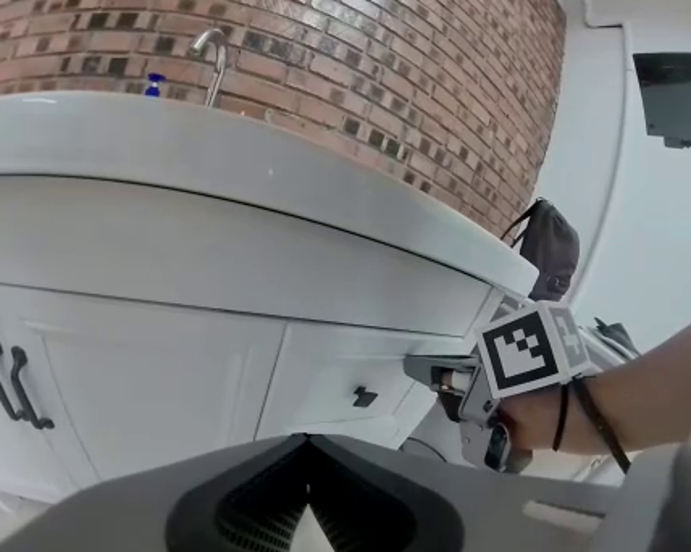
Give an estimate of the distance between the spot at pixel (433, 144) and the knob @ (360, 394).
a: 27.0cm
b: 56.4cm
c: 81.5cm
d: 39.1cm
c: 81.5cm
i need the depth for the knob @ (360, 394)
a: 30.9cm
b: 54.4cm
a: 30.9cm
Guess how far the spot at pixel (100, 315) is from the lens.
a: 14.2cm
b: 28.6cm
a: 14.2cm
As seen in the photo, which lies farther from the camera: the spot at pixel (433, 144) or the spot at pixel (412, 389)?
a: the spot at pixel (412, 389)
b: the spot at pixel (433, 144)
b: the spot at pixel (433, 144)
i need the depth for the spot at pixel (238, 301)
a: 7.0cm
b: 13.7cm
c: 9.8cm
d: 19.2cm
d: 19.2cm
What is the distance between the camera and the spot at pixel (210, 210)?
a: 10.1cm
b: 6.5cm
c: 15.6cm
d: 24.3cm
c: 15.6cm
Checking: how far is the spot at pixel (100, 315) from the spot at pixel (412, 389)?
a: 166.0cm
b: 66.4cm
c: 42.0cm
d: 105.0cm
c: 42.0cm
